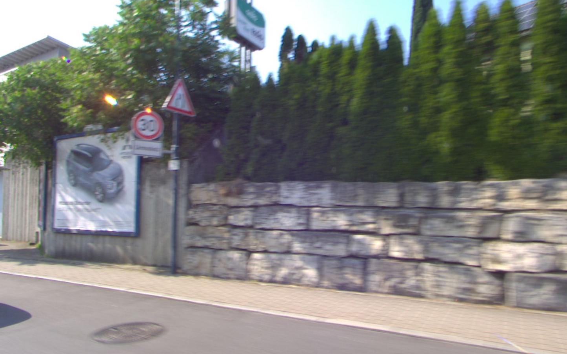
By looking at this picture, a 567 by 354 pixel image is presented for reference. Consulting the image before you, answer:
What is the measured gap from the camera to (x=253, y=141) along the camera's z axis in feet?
28.4

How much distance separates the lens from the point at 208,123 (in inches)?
420

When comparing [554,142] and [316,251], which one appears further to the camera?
[316,251]

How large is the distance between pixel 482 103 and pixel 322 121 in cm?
302

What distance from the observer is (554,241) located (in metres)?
5.41

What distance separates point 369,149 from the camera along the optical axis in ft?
24.1

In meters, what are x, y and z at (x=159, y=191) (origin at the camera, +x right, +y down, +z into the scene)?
(-3.04, 0.36, 9.58)

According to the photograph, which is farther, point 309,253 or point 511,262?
point 309,253

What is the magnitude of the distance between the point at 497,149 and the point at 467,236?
1.51m

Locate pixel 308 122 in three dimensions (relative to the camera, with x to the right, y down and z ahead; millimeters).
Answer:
(525, -1105, 8193)

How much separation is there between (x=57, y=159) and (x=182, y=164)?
5096mm

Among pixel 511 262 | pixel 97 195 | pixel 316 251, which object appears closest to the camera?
pixel 511 262

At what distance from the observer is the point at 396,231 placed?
21.5ft

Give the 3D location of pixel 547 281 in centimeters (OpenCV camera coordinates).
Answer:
(371, 141, 515)

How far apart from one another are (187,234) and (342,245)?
3.86m

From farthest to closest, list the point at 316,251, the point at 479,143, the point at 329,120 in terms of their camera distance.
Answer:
the point at 329,120
the point at 316,251
the point at 479,143

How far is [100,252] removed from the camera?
1064 centimetres

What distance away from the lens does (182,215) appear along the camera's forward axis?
9167mm

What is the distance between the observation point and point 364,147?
7.40 meters

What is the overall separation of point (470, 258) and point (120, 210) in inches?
333

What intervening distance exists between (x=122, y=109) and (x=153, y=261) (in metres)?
3.76

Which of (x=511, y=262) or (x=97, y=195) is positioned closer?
(x=511, y=262)

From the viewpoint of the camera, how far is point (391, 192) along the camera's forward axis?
679cm
